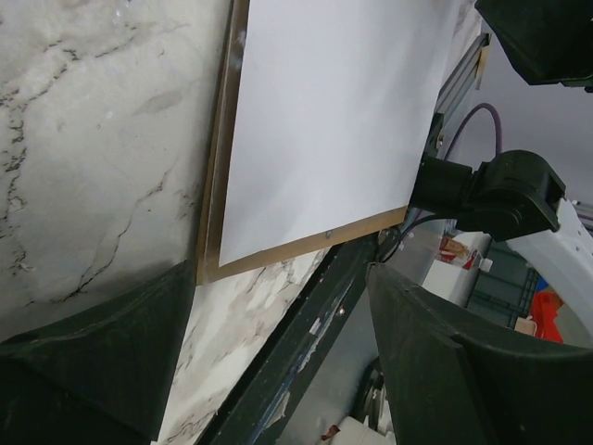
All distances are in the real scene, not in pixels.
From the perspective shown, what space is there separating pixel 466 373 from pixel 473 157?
2.389 ft

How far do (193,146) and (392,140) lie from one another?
21.1 centimetres

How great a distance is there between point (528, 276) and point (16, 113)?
279.7cm

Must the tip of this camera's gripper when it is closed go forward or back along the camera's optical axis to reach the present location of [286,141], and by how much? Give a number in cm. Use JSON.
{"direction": "forward", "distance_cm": 2.9}

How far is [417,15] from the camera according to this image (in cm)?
26.8

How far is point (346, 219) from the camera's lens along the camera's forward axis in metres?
0.271

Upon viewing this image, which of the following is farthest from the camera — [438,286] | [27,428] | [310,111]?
[438,286]

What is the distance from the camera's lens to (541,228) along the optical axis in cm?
34.7

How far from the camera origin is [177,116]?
128 millimetres

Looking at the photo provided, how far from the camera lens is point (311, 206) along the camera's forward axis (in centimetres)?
22.0

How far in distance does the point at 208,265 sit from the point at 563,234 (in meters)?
0.358

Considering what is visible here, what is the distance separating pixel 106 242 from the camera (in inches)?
4.75

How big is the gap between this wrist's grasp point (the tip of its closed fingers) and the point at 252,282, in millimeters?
68

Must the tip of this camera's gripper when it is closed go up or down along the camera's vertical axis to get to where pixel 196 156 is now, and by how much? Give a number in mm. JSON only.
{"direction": "up", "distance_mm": 46}

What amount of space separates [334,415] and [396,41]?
50.9cm

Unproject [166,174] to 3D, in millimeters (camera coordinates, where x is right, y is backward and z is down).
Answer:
(-48, -132, -19)

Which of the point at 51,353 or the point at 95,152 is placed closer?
the point at 51,353

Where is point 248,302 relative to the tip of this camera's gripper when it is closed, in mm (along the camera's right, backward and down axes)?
(-23, -67, 26)

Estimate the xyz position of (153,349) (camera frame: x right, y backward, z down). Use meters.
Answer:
(-0.042, -0.105, 0.036)

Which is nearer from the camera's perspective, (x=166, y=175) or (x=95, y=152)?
(x=95, y=152)

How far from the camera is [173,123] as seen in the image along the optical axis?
0.418 feet

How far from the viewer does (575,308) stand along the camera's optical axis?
1.283ft

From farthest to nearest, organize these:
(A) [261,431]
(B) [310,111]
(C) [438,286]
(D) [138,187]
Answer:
(C) [438,286] > (A) [261,431] > (B) [310,111] > (D) [138,187]

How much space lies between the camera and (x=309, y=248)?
0.236m

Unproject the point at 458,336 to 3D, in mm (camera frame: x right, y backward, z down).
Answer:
(33, -74, 23)

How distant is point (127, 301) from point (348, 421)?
0.613 m

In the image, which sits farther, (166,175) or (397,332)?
(166,175)
